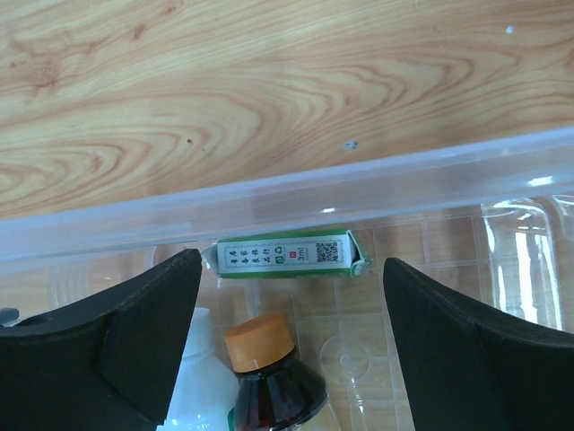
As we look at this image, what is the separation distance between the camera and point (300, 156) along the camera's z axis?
17.6 centimetres

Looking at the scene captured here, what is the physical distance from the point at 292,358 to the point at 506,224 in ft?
0.368

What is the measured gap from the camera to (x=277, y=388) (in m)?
0.148

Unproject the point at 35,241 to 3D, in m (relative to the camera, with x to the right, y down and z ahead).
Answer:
(-0.162, 0.014, 0.218)

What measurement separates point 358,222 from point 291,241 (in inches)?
1.67

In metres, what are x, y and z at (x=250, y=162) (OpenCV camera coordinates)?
(-0.022, -0.029, 0.182)

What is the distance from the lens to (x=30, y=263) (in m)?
0.222

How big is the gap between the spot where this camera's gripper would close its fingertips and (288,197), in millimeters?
41

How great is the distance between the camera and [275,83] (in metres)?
0.177

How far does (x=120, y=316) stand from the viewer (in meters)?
0.082

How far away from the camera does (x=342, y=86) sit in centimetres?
16.9

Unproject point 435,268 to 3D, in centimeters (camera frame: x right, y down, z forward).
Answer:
(6.6, 2.3, 16.2)

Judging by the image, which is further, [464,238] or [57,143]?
[57,143]

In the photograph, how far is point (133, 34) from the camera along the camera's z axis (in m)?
0.196

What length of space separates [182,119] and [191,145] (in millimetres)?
15

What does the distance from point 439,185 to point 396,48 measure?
0.220 feet

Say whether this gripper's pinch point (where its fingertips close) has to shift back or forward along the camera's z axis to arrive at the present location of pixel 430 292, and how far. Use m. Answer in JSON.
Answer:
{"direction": "back", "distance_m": 0.047}

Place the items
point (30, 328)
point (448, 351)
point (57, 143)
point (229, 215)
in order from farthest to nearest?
point (57, 143)
point (229, 215)
point (448, 351)
point (30, 328)

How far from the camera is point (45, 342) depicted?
57 millimetres

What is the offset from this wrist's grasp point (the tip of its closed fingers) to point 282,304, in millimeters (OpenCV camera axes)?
(-5, 26, 32)

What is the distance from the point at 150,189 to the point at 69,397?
0.146 meters

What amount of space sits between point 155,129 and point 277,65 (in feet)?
0.251

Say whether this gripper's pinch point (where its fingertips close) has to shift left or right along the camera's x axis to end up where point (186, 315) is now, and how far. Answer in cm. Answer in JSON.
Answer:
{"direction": "left", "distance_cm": 3.9}

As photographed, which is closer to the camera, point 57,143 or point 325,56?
point 325,56

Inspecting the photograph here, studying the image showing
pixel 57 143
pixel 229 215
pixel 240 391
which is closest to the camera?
pixel 240 391

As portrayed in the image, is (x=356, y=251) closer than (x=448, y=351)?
No

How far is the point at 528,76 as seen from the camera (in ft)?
0.490
